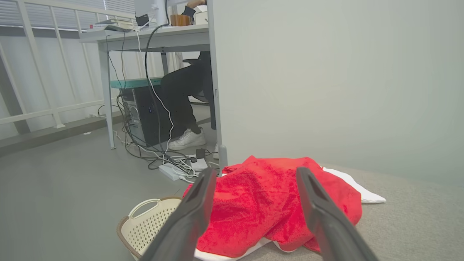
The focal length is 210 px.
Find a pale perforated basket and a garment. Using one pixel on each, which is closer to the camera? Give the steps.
Pale perforated basket: pixel (137, 227), depth ≈ 67.9 cm
Garment: pixel (257, 210), depth ≈ 27.9 cm
Comparison: 27.9 < 67.9
Closer: garment
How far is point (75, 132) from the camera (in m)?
1.899
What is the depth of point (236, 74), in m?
0.831
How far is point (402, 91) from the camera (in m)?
0.633
